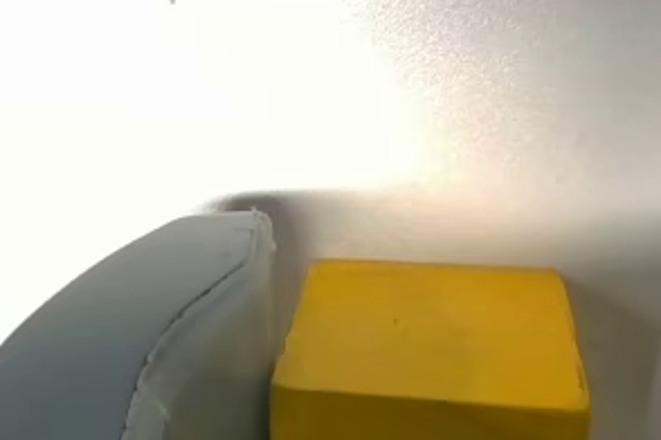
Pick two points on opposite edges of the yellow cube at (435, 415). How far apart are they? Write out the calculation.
True size: about 4.0 cm
Endpoints: (270, 415), (590, 415)
Size in pixels = 590 - 270 = 320 px
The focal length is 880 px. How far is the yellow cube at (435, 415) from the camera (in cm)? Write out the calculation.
Depth = focal length * true size / size in pixels = 880 * 4.0 / 320 = 11.0 cm
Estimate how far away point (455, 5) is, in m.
0.125
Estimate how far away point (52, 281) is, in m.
0.162
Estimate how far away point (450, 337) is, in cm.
12.4
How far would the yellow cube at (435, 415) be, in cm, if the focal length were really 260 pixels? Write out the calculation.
Depth = focal length * true size / size in pixels = 260 * 4.0 / 320 = 3.2 cm
